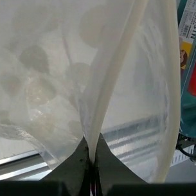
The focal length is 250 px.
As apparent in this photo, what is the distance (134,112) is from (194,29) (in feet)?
0.60

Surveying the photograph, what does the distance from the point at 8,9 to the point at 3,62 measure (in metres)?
0.06

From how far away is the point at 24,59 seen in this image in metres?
0.33

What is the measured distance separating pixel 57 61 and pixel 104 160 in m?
0.27

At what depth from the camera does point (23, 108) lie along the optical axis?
0.34 metres

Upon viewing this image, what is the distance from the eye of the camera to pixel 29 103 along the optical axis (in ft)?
1.12

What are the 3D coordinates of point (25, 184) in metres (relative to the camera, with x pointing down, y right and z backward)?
(0.011, -0.009, -0.032)

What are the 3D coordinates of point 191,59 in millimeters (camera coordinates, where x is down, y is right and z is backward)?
(-60, 143, -387)

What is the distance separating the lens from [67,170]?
0.290ft

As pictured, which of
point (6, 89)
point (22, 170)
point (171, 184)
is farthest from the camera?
point (22, 170)

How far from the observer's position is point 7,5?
30.0 cm

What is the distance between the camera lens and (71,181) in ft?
0.26

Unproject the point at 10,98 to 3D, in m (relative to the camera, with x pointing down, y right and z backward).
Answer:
(-0.001, -0.116, -0.330)

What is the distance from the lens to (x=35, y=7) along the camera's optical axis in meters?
0.32

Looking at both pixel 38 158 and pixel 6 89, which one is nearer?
pixel 6 89

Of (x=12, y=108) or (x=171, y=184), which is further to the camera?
(x=12, y=108)

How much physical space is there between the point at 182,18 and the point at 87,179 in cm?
39.3

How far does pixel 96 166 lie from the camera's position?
93 millimetres

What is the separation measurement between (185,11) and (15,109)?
0.997 ft

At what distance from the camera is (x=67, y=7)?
335mm

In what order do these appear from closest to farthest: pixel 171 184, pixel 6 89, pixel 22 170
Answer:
pixel 171 184 → pixel 6 89 → pixel 22 170
